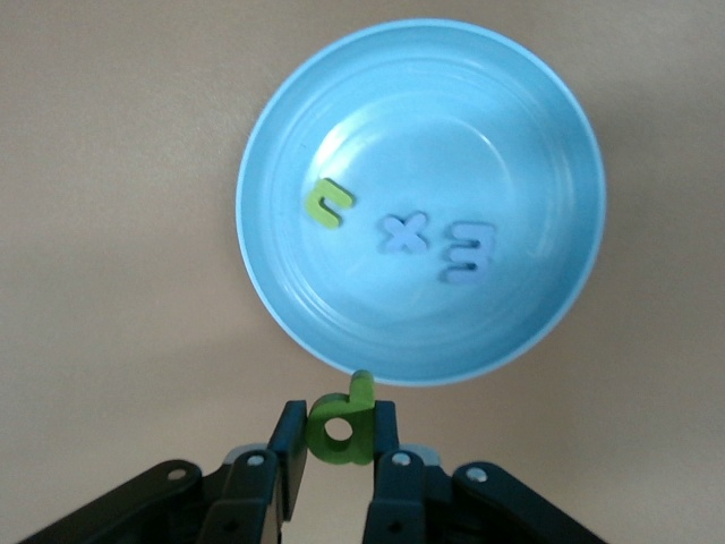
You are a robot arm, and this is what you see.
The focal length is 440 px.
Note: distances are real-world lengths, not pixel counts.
How far is pixel 241,434 located from pixel 176,262? A rough figure will do. About 13 centimetres
Determine whether pixel 581,351 is positioned at a distance of less than 61 centimetres from the camera. Yes
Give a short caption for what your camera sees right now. Gripper holding a letter near a plate
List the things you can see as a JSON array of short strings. ["blue plate", "green letter n", "purple-blue letter x", "purple-blue letter m", "green letter d", "black gripper", "beige surface"]
Quick one: depth of the blue plate at 419,198? A rough figure will do. About 26 centimetres
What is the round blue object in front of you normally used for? Serving or holding food
